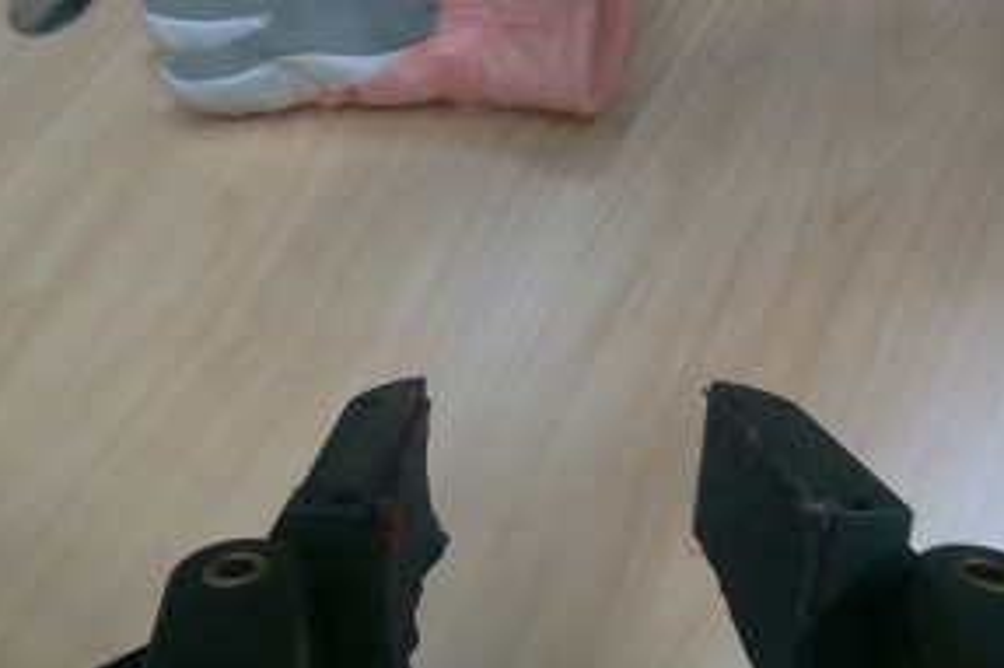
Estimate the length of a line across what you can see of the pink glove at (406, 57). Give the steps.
Physical size ≈ 18.6 cm
Edge pixels: (169, 57), (624, 57)
Size in the image = 624 - 169 = 455 px
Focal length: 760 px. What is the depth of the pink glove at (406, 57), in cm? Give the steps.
Distance = focal length × physical size / size in the image = 760 × 18.6 / 455 = 31.1 cm
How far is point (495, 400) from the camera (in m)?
0.259
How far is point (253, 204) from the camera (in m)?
0.308
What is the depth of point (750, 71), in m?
0.292
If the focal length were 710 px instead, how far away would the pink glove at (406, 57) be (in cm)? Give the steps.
Distance = focal length × physical size / size in the image = 710 × 18.6 / 455 = 29.0 cm
